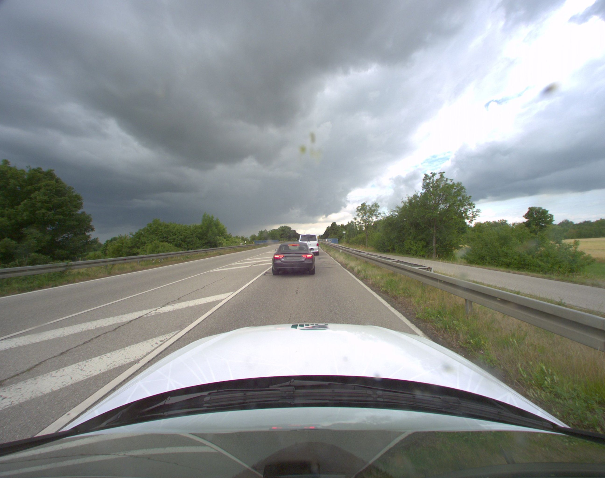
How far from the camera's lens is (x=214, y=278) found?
929 centimetres

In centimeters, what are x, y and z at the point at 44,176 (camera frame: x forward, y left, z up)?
(1754, 2034, 471)

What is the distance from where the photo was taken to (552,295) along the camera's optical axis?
5.68 meters

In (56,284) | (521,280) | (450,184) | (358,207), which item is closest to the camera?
(521,280)

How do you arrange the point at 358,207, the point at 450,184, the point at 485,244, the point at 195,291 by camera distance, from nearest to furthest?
the point at 195,291 < the point at 485,244 < the point at 450,184 < the point at 358,207

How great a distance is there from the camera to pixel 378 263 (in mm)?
8552

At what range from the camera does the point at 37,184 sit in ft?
55.6

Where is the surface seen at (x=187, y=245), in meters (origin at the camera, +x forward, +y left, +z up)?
(26.82, 14.18, -0.91)

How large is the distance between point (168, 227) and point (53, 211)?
10.4 metres

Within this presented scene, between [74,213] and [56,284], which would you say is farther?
[74,213]

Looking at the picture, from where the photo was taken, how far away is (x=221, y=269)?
1207 centimetres

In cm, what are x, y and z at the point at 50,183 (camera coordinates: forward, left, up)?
(1698, 1923, 404)

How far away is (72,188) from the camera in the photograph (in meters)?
19.4

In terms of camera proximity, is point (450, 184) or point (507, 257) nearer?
point (507, 257)

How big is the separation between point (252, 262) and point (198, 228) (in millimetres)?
18859

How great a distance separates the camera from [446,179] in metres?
16.4

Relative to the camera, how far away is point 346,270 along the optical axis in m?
10.8

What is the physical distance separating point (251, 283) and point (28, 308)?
532 cm

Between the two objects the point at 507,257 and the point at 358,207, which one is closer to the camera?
the point at 507,257

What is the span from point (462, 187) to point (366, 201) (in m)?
17.7

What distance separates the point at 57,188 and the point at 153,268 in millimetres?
13045

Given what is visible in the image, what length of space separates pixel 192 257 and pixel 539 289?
19902 millimetres

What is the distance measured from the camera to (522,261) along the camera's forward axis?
9994mm
